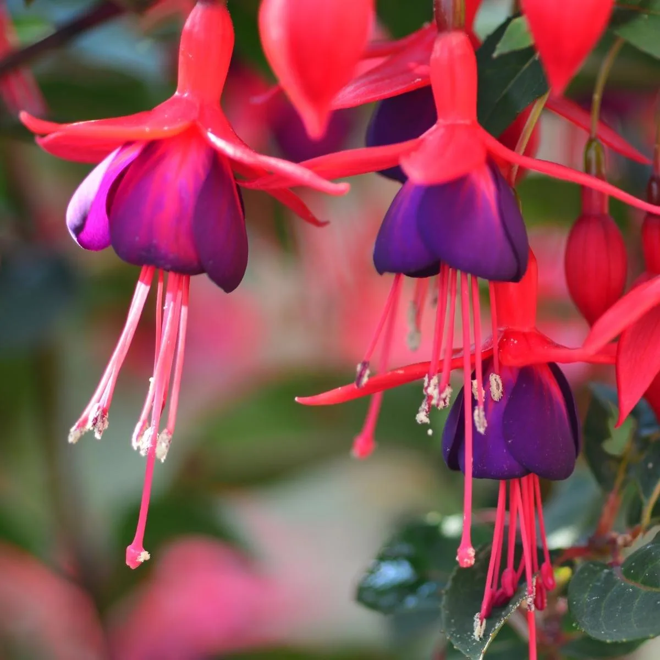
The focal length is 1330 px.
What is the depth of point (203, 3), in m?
0.182
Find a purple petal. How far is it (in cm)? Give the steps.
Position in the image: (220, 227)
Edge pixels: (216, 154), (227, 291)
Apparent size = √((227 - 216)² + (291 - 154)²) = 137 px
Physical size ≈ 1.8 cm
Distance = focal length × physical size / apparent size = 1330 × 1.8 / 137 = 17.5 cm
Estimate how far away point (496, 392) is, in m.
0.175
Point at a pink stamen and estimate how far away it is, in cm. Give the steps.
Position in the image: (158, 403)
Edge pixels: (134, 567), (177, 274)
Apparent size = √((177 - 134)² + (567 - 274)²) = 296 px
Physical size ≈ 3.9 cm
Distance = focal length × physical size / apparent size = 1330 × 3.9 / 296 = 17.5 cm
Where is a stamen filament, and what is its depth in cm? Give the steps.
Position in the image: (466, 389)
Edge pixels: (462, 273), (466, 565)
Apparent size = √((466 - 462)² + (565 - 273)²) = 292 px
Physical size ≈ 3.8 cm
Distance = focal length × physical size / apparent size = 1330 × 3.8 / 292 = 17.3 cm
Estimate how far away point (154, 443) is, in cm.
17.3
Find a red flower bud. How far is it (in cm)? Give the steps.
Position in the image: (594, 263)
Edge pixels: (587, 196), (592, 324)
Apparent size = √((592 - 587)² + (324 - 196)²) = 128 px
Physical size ≈ 1.8 cm
Distance = focal length × physical size / apparent size = 1330 × 1.8 / 128 = 18.7 cm
